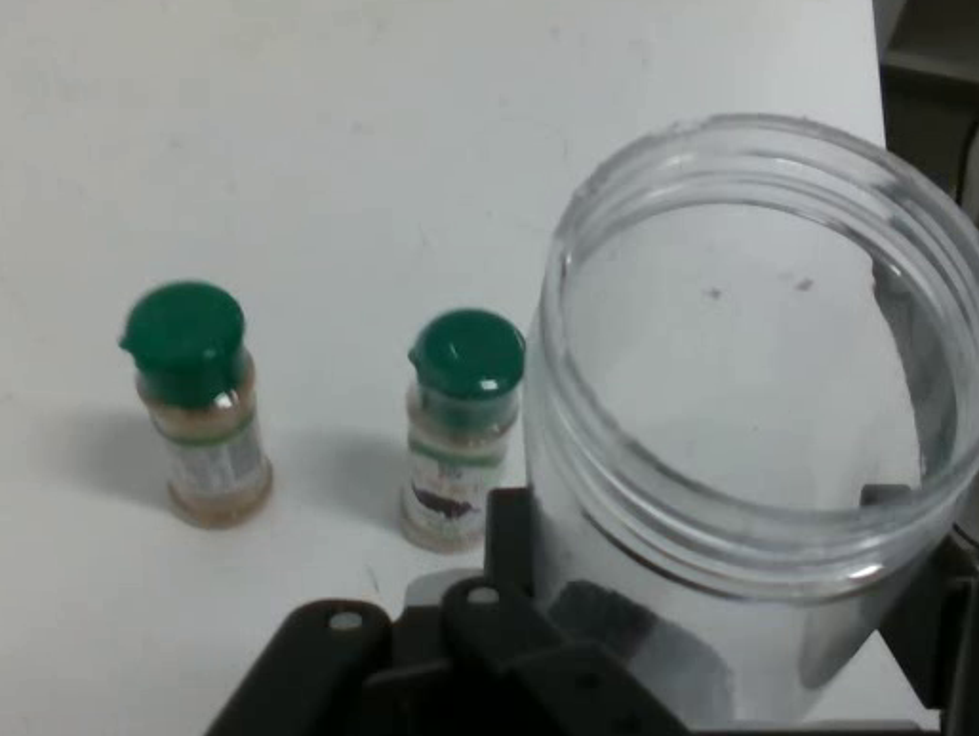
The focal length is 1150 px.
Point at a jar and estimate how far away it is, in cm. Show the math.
Location: (181, 338)
Endpoints: (153, 419), (254, 386)
Apparent span = sqrt((254 - 153)^2 + (419 - 386)^2) = 106 px
Physical span ≈ 3.4 cm
Depth = focal length * physical span / apparent span = 1150 * 3.4 / 106 = 36.9 cm
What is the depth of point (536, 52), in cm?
61.0
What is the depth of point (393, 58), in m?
0.598
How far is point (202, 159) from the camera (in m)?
0.545
